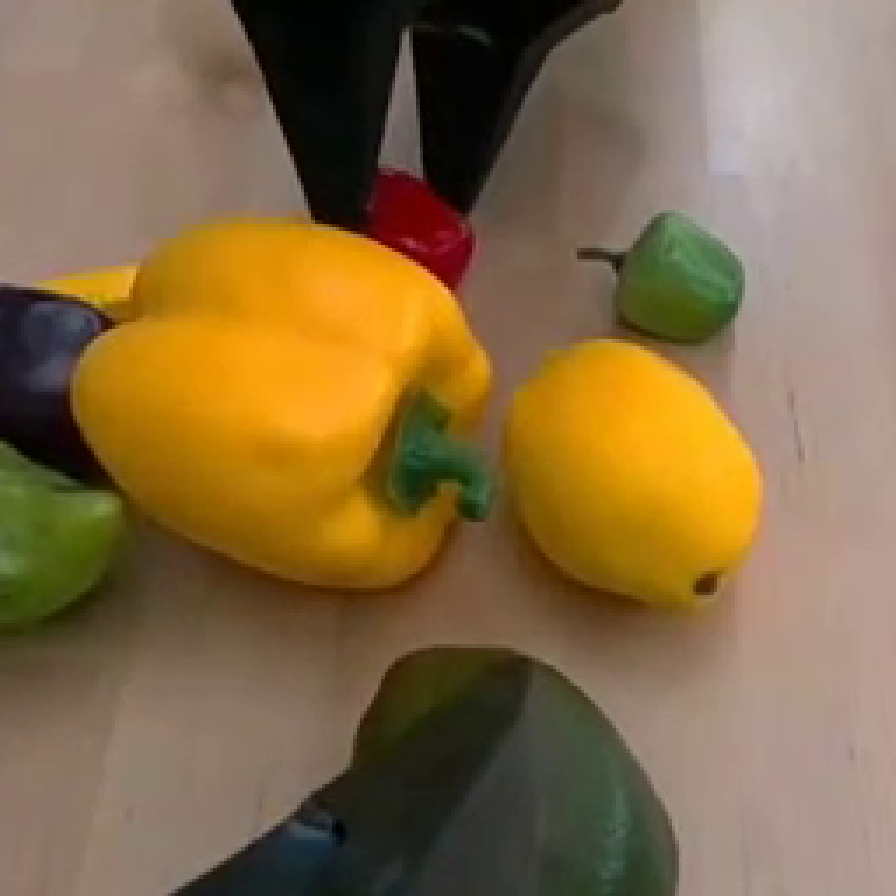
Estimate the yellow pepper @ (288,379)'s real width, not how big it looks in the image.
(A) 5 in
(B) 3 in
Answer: (B) 3 in
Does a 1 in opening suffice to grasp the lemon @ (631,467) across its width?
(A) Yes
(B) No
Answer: (B) No
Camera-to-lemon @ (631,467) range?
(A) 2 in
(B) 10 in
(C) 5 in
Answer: (B) 10 in
